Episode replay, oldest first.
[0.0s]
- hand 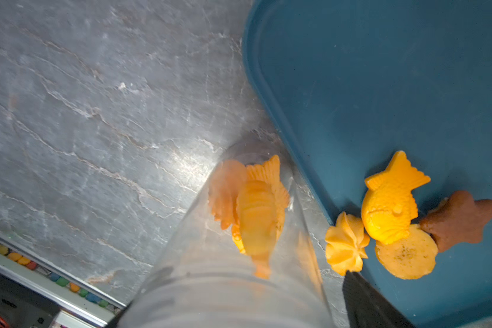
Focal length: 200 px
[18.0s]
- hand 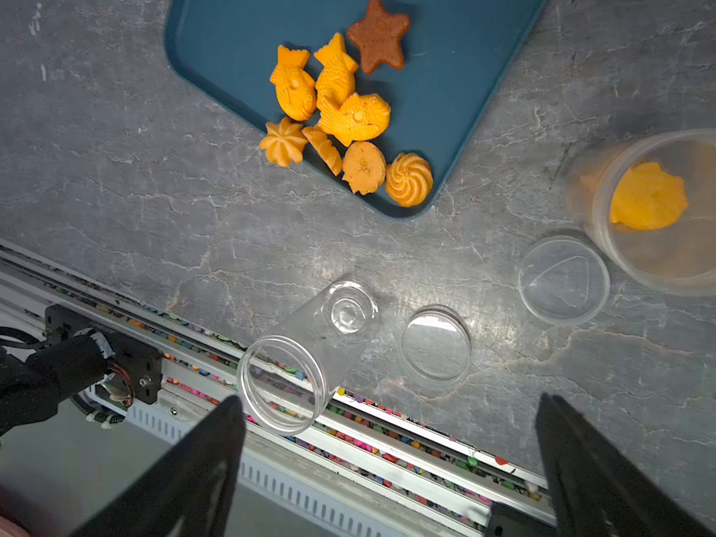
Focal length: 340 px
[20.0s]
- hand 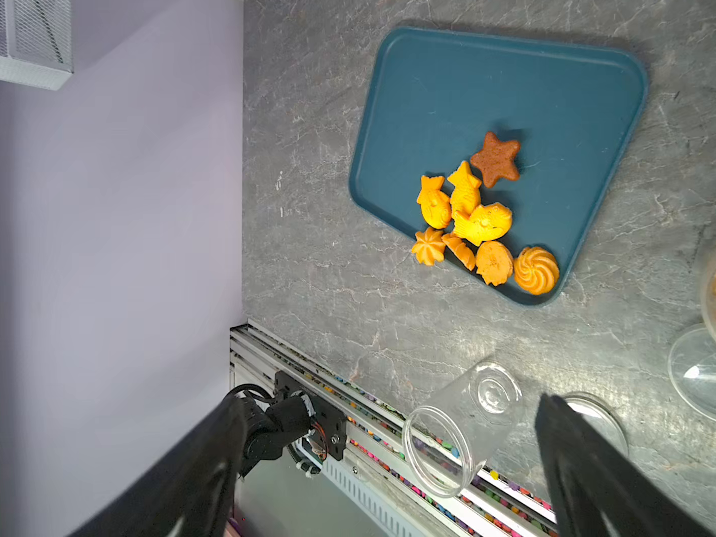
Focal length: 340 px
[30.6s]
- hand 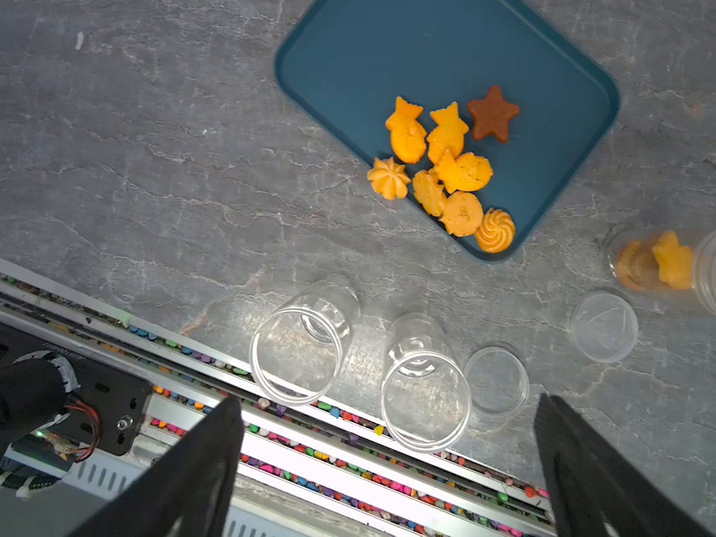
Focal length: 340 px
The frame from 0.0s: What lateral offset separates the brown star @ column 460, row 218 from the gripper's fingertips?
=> right: 14.3 cm
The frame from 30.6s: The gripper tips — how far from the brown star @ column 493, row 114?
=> approx. 30.3 cm
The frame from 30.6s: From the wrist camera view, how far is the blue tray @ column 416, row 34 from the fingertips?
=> approx. 35.2 cm
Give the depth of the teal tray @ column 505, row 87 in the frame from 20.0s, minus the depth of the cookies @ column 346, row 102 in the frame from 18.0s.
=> 6.6 cm
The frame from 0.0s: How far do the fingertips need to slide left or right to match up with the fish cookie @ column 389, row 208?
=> right: 9.3 cm
